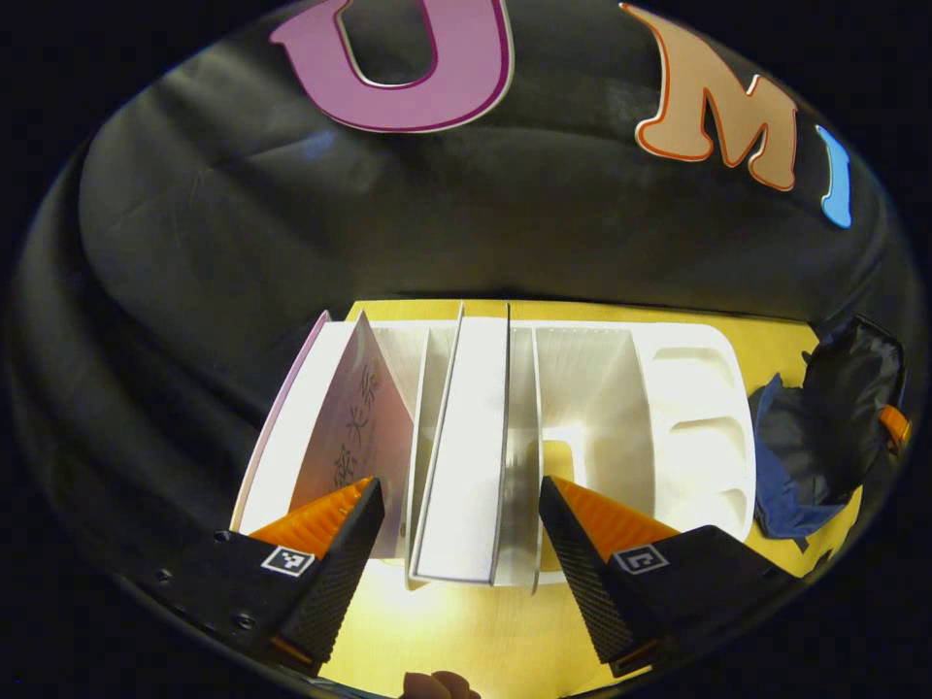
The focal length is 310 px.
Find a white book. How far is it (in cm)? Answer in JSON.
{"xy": [459, 520], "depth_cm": 10.0}
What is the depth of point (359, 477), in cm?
17.6
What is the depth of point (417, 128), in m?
0.250
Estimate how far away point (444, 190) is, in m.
0.330
